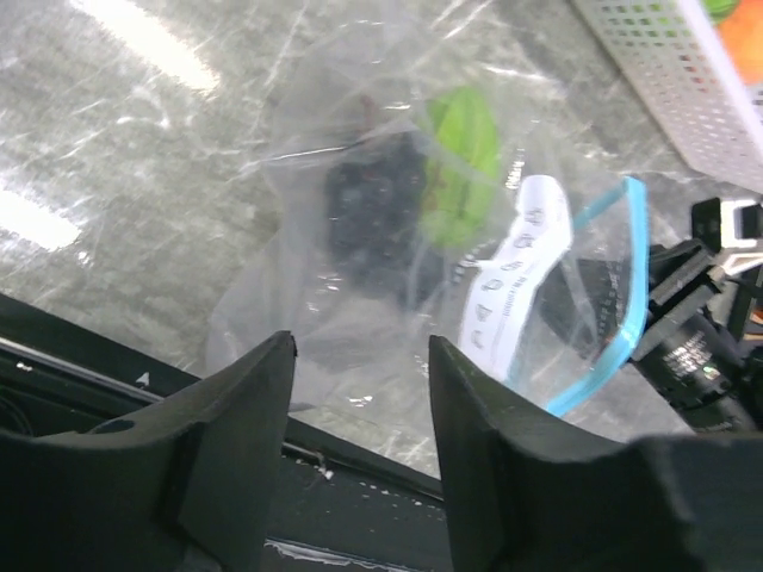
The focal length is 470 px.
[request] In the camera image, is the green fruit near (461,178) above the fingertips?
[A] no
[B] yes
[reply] B
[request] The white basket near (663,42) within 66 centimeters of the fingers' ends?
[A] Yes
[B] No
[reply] A
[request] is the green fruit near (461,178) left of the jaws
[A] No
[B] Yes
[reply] A
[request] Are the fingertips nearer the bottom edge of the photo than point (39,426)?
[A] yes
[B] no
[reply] B
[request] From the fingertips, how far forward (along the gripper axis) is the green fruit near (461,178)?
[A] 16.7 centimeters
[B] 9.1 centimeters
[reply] A
